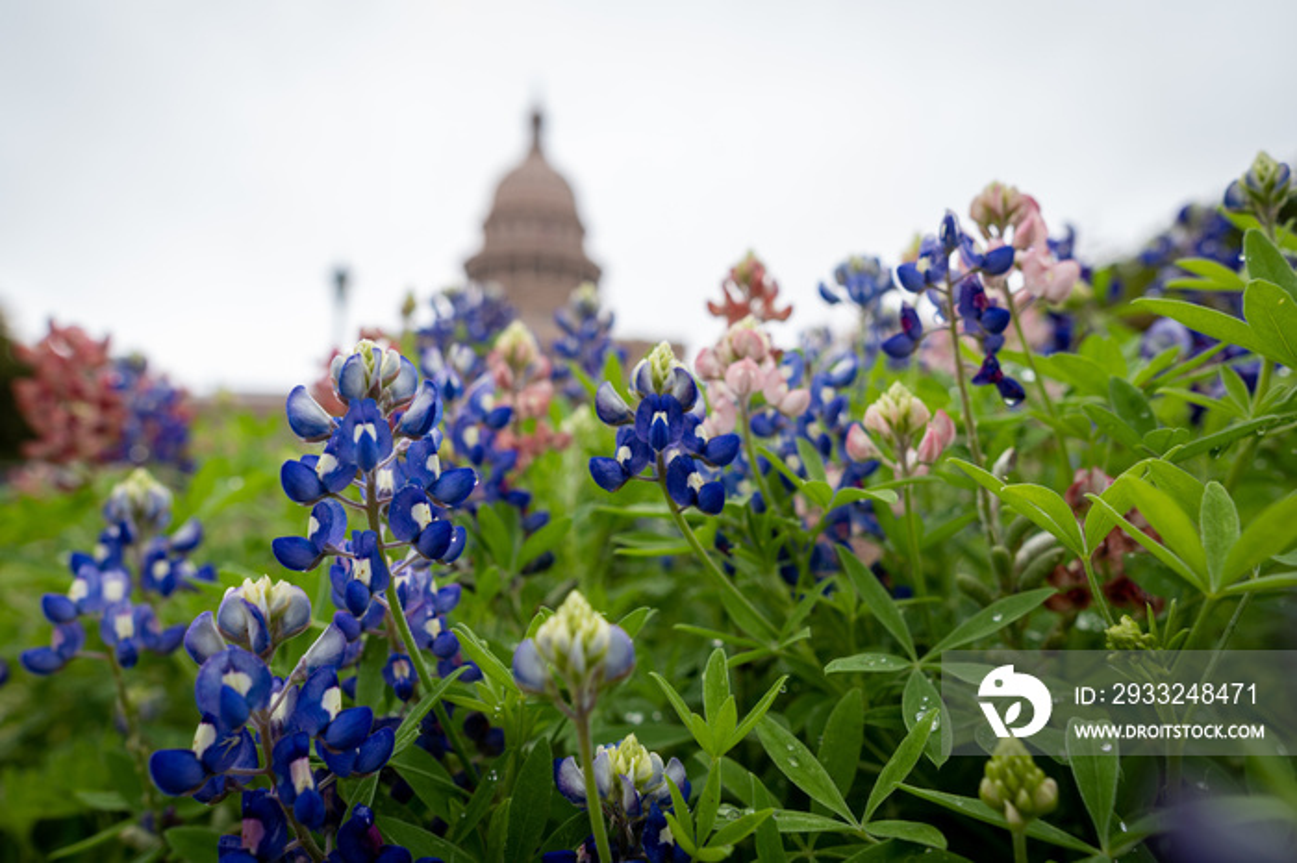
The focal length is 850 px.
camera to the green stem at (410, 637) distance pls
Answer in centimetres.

23.5 centimetres

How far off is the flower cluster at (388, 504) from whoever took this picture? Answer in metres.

0.252 metres

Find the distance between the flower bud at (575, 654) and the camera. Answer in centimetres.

18.5 centimetres

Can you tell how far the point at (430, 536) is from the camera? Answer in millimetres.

238 millimetres

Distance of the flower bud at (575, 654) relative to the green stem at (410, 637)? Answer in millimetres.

71 millimetres

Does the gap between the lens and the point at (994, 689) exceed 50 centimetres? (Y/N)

N

